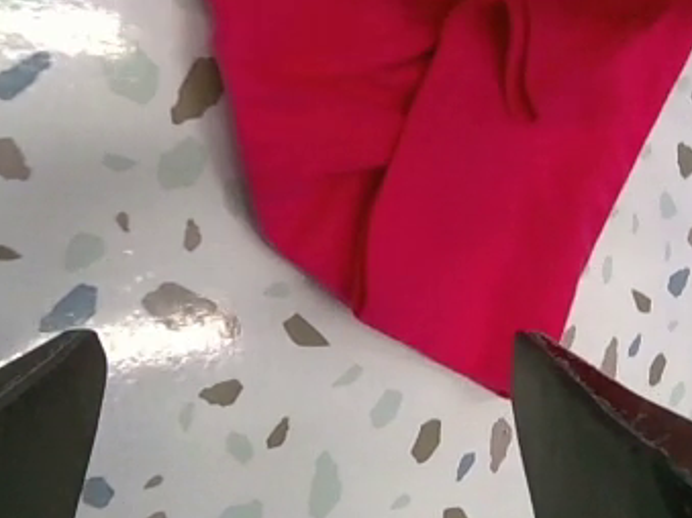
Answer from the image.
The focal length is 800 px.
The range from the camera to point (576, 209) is 30 centimetres.
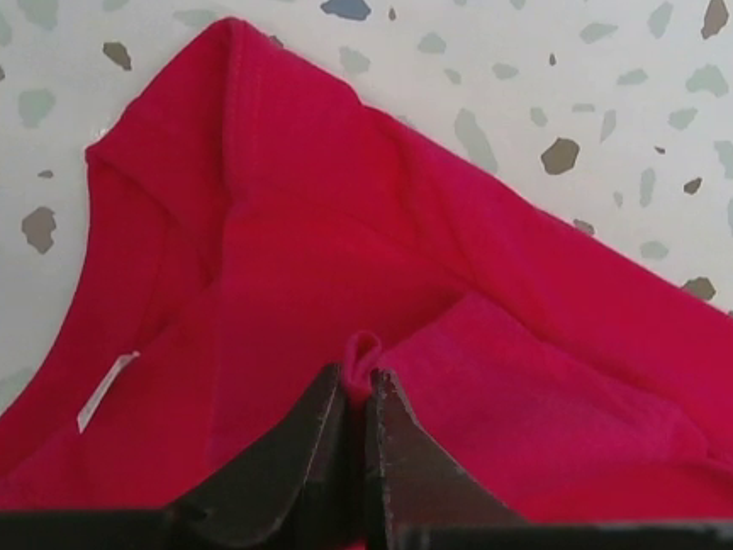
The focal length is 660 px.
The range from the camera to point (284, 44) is 26 centimetres.
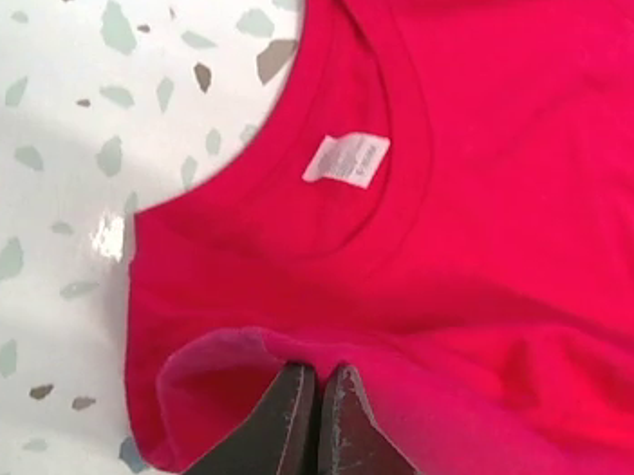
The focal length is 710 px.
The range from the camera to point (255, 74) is 32 centimetres.
